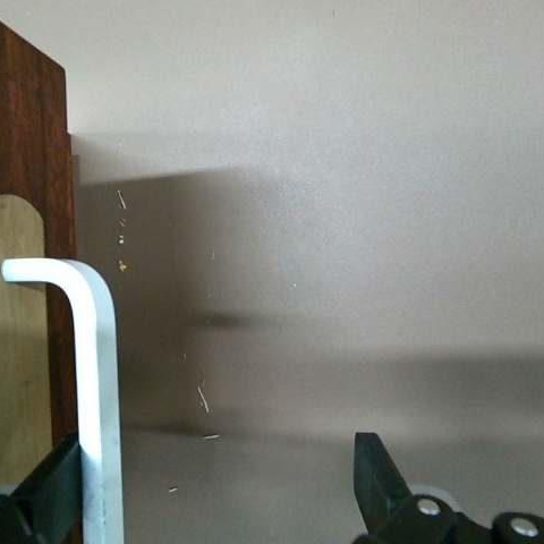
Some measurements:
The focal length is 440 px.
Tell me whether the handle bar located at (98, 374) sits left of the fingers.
Yep.
